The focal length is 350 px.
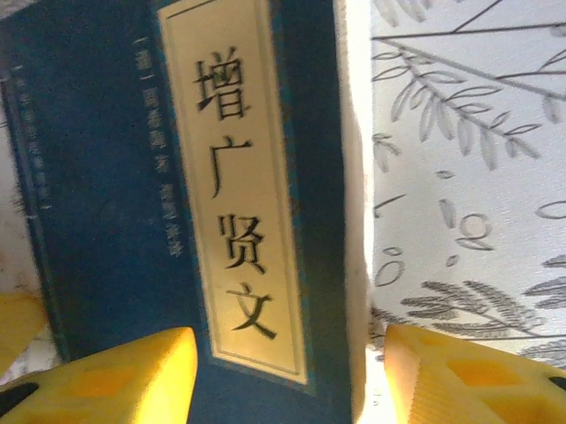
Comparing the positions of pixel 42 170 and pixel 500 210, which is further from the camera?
pixel 42 170

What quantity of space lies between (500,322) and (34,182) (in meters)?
0.16

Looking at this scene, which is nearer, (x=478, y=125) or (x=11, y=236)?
(x=478, y=125)

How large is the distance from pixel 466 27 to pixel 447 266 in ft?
0.18

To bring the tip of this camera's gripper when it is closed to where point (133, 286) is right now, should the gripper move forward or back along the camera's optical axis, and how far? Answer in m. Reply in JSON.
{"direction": "forward", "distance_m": 0.025}

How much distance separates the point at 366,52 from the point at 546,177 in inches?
1.89

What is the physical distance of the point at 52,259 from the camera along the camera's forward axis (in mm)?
133

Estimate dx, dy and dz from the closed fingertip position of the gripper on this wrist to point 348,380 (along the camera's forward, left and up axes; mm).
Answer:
(2, -16, -11)

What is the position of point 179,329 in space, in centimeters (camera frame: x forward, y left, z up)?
(8.7, 2.7, -3.0)

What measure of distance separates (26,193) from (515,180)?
16.1 centimetres

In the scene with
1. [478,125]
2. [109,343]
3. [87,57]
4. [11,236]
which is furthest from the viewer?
[11,236]

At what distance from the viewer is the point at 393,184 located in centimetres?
8.5

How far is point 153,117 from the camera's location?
100 mm

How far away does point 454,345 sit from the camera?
76 millimetres

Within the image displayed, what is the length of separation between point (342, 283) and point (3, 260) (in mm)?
162

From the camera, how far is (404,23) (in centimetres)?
7.7

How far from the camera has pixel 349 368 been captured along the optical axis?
0.09m

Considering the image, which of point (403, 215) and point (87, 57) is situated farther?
point (87, 57)

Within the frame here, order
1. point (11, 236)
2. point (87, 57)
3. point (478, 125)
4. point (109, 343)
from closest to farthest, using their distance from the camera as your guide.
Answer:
point (478, 125) → point (87, 57) → point (109, 343) → point (11, 236)

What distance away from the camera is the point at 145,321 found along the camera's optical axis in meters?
0.12

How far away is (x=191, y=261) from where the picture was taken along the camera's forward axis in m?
0.10

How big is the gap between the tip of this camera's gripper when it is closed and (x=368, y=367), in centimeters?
2.4

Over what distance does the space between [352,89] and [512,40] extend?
3.3 cm

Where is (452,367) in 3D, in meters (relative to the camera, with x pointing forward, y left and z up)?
(0.071, -0.034, -0.032)

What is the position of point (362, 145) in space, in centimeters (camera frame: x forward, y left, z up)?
(8.5, -1.9, 1.6)

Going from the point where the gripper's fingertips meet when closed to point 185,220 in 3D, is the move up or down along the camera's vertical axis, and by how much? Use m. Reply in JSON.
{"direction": "up", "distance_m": 0.033}

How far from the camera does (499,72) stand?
0.236 ft
